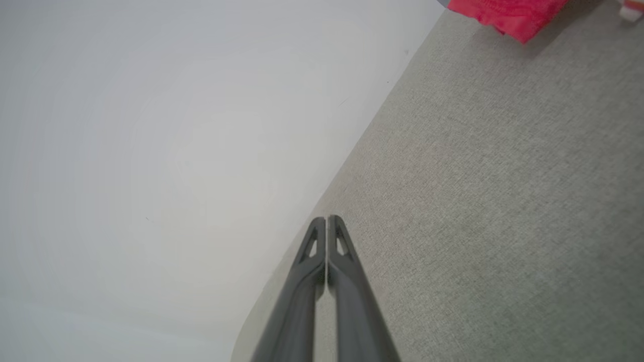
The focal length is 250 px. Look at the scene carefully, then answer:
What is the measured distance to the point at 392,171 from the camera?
25.2 cm

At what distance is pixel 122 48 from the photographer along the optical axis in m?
0.451

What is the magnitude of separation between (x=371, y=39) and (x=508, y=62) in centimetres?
40.1

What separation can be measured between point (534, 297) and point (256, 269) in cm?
72.4

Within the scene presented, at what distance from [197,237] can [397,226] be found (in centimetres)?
61.9

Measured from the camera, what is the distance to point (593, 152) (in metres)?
0.114

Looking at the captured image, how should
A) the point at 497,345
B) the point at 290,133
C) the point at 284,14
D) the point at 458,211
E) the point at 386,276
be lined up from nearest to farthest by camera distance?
the point at 497,345 < the point at 458,211 < the point at 386,276 < the point at 284,14 < the point at 290,133

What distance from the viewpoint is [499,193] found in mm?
148

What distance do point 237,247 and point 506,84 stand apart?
0.688 metres

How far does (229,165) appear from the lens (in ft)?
1.945

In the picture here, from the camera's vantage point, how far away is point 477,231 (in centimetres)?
15.2

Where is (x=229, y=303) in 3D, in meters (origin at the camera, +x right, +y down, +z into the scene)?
(-0.303, 0.338, 0.811)

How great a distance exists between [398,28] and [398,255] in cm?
50.5

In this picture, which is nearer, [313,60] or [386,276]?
[386,276]

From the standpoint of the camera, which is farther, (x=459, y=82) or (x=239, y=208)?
(x=239, y=208)

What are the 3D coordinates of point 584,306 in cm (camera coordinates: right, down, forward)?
(11.4, 4.6, 10.1)

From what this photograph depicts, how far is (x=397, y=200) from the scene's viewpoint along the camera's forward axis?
22.8 cm

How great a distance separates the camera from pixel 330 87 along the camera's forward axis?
0.538m

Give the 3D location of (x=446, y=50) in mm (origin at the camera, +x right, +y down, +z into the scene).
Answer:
(129, -155, 252)

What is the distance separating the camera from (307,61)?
1.670 ft

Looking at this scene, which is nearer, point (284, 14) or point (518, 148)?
point (518, 148)

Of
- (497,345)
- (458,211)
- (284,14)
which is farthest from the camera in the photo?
(284,14)

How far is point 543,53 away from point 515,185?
9.3 centimetres
